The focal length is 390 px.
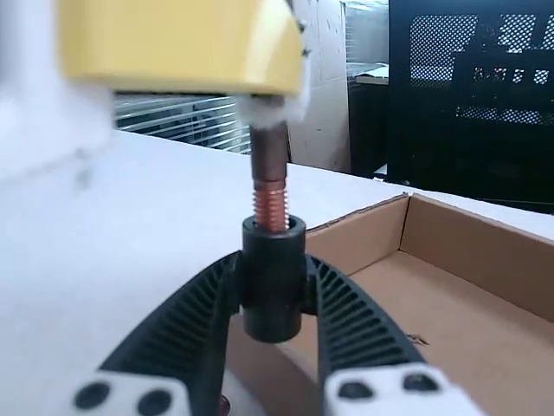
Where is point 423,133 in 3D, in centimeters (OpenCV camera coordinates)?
(20.3, -11.1, 57.7)

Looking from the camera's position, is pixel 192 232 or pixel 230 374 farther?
pixel 192 232

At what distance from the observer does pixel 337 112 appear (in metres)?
1.103

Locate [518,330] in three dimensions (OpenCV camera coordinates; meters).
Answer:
(0.110, 0.058, 0.185)

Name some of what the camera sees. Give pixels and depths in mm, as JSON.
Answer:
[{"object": "black sleeve", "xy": [273, 299], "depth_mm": 115}, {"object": "cardboard box", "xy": [467, 251], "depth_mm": 215}]

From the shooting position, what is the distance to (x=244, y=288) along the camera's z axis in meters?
0.119

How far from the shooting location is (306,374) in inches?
5.01

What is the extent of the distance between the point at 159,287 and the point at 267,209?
14.0 cm

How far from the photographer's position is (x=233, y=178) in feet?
1.329

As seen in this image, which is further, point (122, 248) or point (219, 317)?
point (122, 248)

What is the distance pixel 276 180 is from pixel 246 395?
3.73 inches

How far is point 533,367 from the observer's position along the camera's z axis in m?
0.164

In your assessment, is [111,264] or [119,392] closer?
[119,392]

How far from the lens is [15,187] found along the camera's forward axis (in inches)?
15.02

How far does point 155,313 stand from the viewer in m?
0.097

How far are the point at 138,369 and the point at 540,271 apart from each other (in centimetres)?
19.0

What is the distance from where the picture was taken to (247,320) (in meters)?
0.122

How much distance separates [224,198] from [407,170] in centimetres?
35.7
